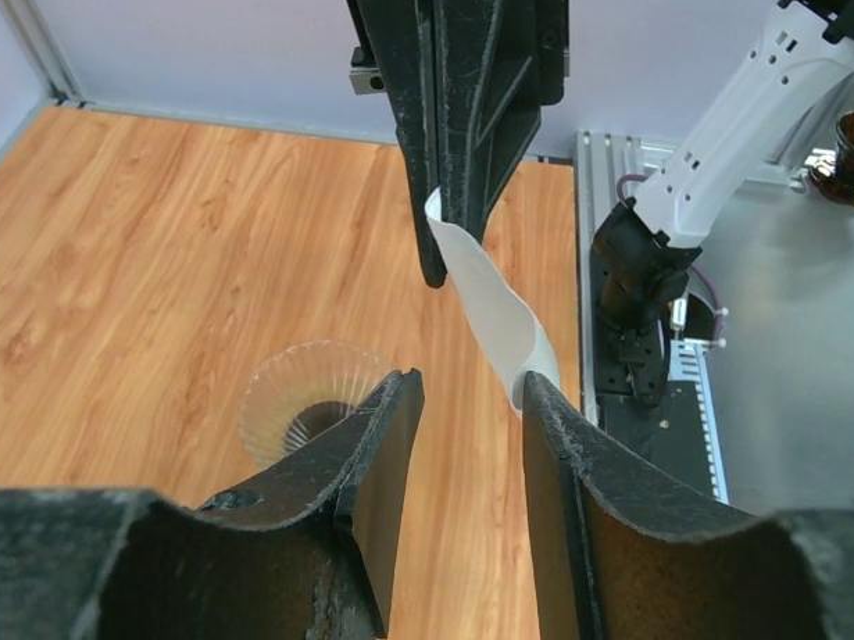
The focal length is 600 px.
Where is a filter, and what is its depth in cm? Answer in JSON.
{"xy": [314, 379], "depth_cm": 39.9}
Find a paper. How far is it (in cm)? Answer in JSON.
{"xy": [501, 321], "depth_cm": 16.2}
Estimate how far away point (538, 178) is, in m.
0.785
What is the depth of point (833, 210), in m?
0.792
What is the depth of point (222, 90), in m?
0.838
